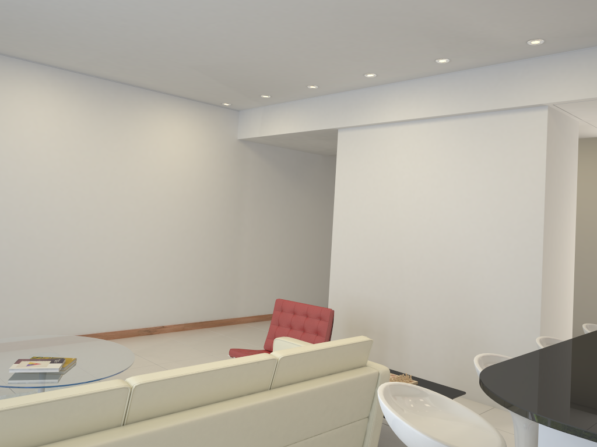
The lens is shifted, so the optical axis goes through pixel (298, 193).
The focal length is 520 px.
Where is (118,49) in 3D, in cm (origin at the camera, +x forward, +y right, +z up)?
(512, -179, 143)

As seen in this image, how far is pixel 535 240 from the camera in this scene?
15.0ft

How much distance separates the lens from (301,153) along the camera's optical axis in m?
8.65

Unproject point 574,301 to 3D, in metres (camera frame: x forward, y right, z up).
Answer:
(7.46, 3.99, -1.57)

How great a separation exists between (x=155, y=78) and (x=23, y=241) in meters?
2.36

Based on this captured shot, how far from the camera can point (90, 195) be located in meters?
6.19

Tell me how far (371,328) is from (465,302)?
47.7 inches

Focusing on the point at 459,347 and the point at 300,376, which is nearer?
the point at 300,376

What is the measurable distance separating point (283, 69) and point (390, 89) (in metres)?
1.23

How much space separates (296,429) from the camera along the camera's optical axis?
2671mm

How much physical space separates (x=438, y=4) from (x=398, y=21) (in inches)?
16.1

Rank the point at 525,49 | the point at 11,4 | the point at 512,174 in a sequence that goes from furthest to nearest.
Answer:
1. the point at 512,174
2. the point at 525,49
3. the point at 11,4

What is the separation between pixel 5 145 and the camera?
18.2ft

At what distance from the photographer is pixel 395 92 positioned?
18.7 feet

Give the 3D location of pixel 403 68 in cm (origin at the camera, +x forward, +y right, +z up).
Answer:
(521, 106, 125)

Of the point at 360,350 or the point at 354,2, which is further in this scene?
the point at 354,2

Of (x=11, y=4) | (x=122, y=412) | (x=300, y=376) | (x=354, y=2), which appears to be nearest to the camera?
(x=122, y=412)

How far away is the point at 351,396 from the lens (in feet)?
9.65

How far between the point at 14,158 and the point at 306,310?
357 centimetres

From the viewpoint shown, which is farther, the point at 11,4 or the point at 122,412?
the point at 11,4

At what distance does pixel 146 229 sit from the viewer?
6.69 m

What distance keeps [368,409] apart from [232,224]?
15.9ft

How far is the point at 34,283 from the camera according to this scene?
5756mm
